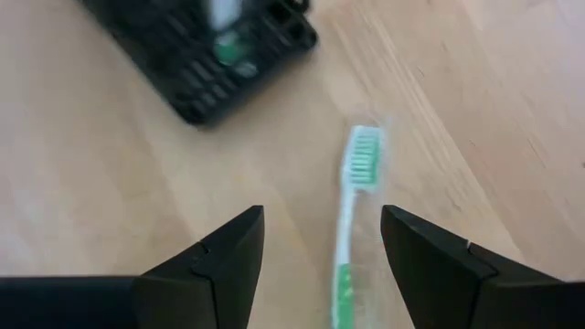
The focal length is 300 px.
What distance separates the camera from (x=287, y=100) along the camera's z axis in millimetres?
152

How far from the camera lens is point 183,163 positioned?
0.479 feet

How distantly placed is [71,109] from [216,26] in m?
0.085

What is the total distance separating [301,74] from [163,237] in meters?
0.107

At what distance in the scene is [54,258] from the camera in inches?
5.41

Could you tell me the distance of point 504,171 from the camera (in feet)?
0.487

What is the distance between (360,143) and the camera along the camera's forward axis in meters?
0.148

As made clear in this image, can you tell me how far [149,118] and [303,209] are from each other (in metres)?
0.091

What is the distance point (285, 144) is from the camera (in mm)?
149

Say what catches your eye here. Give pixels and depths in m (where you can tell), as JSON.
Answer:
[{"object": "worktop", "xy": [111, 201], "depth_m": 0.142}, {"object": "green-bristled toothbrush", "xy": [351, 210], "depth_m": 0.144}, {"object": "black wire caddy", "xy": [215, 55]}]

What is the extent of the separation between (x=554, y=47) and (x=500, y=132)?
6.0 cm

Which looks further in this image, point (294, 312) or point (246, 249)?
point (294, 312)

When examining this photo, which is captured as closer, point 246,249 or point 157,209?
point 246,249

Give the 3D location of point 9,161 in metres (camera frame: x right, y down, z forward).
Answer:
(-0.141, -0.002, 0.144)

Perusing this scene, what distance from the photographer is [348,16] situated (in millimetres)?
161

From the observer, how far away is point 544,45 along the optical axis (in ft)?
0.525

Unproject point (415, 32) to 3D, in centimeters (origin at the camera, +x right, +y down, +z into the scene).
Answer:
(6.7, -7.3, 16.0)

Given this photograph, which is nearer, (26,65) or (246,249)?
(246,249)
